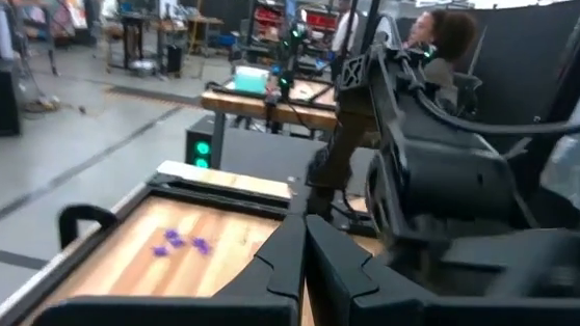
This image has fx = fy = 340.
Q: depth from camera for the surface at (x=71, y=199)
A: about 211.7 cm
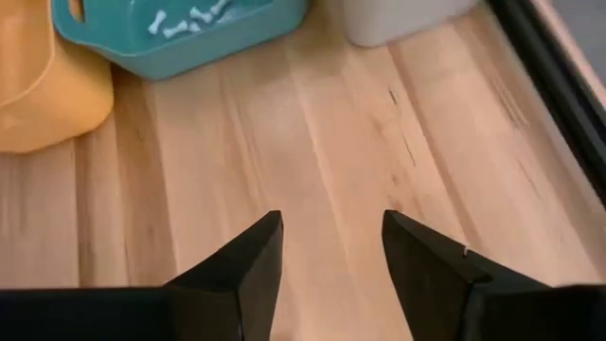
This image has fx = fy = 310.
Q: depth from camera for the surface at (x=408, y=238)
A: about 8.4 cm
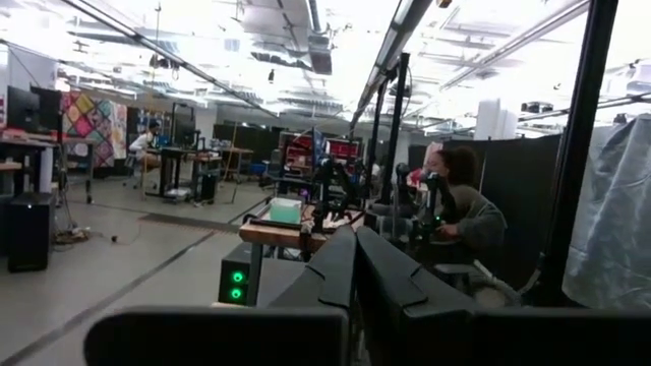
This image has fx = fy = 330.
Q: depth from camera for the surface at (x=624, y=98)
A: about 347.5 cm
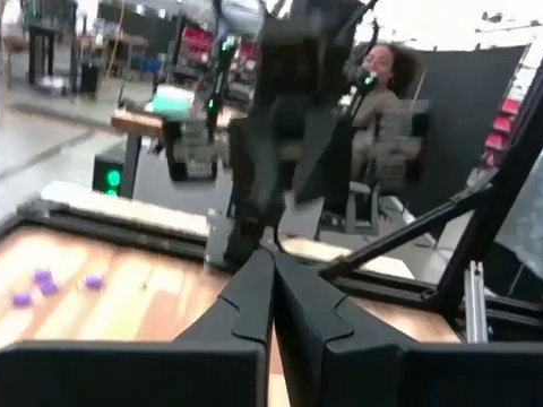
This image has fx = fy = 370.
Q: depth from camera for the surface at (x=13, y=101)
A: about 435.9 cm
